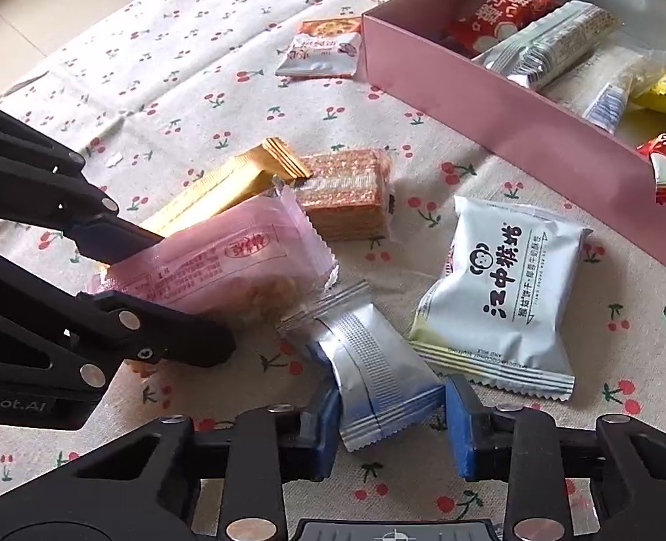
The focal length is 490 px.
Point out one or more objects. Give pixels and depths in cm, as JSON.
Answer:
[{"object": "silver packet", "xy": [375, 367], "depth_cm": 13.3}]

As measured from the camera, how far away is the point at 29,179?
0.139 meters

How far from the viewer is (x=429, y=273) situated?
196 millimetres

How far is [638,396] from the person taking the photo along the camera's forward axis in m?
0.155

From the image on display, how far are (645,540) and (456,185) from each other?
0.193 meters

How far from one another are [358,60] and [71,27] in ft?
4.705

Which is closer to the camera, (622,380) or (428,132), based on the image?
(622,380)

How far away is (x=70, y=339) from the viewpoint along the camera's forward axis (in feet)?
0.376

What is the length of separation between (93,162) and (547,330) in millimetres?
258

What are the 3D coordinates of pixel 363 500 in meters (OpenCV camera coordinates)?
(0.008, 0.076, 0.150)

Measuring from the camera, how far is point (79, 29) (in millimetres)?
1229

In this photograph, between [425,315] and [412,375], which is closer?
[412,375]

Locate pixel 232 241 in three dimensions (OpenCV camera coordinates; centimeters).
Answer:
(-3.5, -1.0, 16.6)

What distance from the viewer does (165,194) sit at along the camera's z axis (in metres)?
0.239

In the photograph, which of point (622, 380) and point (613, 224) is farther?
point (613, 224)

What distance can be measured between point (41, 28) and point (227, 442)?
1.764 meters

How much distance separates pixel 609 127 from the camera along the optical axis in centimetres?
20.7

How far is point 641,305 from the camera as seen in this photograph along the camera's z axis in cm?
17.6
